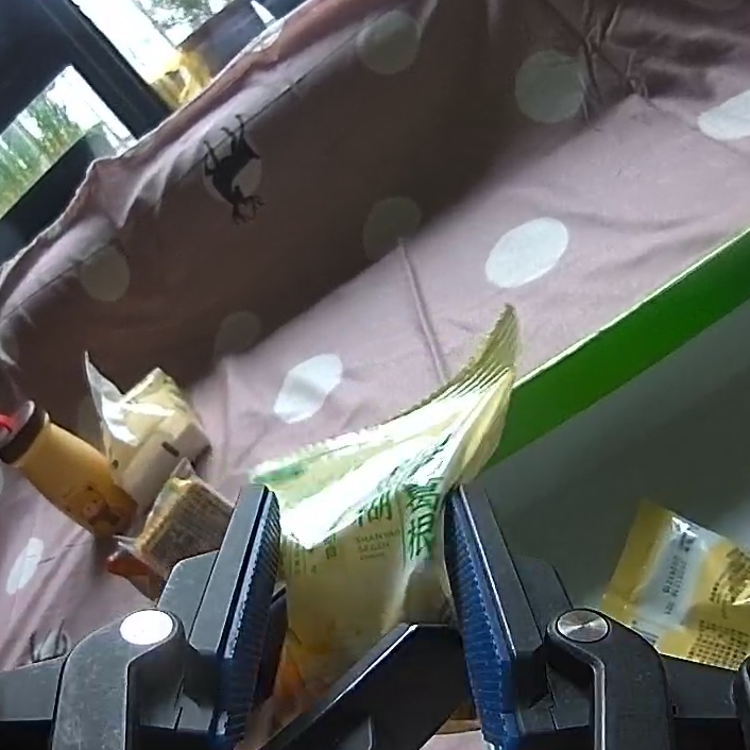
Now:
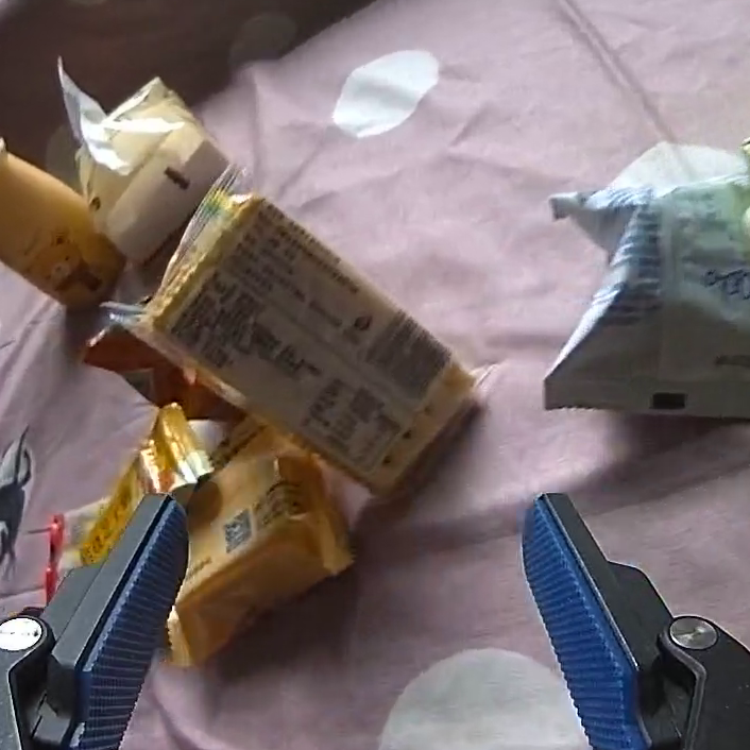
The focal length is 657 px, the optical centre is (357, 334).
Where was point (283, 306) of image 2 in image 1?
[210, 542]
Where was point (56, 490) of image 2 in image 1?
hidden
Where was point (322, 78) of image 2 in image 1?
[271, 373]
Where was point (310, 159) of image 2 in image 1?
[257, 440]
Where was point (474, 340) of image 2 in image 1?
hidden
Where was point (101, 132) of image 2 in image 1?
[117, 411]
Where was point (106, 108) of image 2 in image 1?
[121, 390]
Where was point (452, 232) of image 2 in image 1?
hidden
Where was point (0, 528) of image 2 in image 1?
hidden
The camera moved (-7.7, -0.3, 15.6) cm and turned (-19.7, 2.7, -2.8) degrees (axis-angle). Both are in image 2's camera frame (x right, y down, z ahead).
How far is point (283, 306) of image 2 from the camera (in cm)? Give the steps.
Same point in image 1: (210, 542)
Lens distortion: too large to triangulate
Depth ≈ 19.7 cm
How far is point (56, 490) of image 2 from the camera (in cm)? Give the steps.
Same point in image 1: hidden, so can't triangulate
Depth ≈ 33.8 cm
